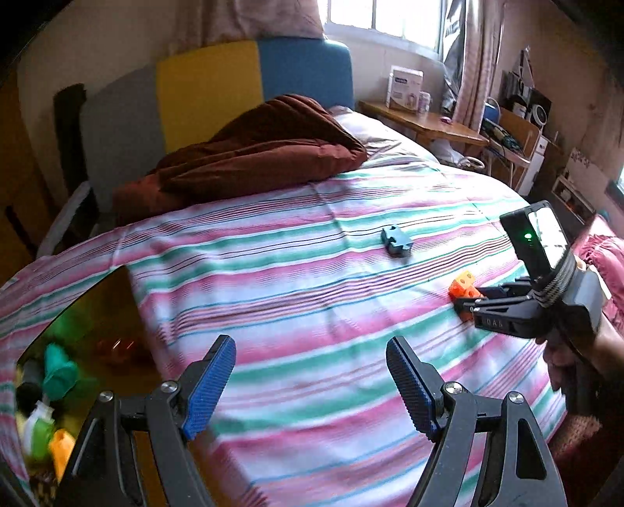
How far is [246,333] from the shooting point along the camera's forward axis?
0.227 metres

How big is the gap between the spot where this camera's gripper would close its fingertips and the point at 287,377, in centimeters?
9.4

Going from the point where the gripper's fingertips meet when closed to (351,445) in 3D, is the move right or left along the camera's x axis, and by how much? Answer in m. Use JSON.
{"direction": "right", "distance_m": 0.034}

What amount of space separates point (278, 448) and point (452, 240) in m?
0.370

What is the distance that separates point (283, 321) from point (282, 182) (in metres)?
0.253

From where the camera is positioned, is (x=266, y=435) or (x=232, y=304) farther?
(x=232, y=304)

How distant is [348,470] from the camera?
14.2 cm

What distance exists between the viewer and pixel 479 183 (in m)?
0.497

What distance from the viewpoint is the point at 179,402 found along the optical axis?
0.214 ft

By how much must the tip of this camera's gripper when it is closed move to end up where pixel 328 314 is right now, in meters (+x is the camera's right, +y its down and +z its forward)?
(0.019, 0.009, 0.116)

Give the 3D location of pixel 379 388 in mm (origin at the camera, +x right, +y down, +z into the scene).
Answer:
(64, 106, 194)

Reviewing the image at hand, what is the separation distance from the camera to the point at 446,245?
328mm

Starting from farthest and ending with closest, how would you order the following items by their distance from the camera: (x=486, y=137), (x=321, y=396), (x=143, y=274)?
(x=486, y=137), (x=143, y=274), (x=321, y=396)

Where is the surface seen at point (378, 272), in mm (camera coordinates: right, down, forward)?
(85, 0, 288)

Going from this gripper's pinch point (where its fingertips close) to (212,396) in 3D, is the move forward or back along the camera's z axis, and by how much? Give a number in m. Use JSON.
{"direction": "back", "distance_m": 0.049}

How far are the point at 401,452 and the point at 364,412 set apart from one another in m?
0.053

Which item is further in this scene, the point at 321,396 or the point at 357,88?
the point at 357,88

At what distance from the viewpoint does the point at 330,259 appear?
11.79 inches

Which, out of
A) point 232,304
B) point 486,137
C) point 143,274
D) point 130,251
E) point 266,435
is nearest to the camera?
point 266,435

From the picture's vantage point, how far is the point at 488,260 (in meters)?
0.313

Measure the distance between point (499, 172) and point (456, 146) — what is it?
2.891ft

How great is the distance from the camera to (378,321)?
0.797ft

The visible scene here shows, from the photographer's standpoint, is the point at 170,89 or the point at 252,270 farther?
the point at 170,89

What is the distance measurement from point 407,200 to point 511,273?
23.0cm

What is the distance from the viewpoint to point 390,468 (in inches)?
5.55

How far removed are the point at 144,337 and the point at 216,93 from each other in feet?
2.689

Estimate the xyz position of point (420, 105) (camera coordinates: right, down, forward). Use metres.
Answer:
(0.569, -0.859, 0.915)
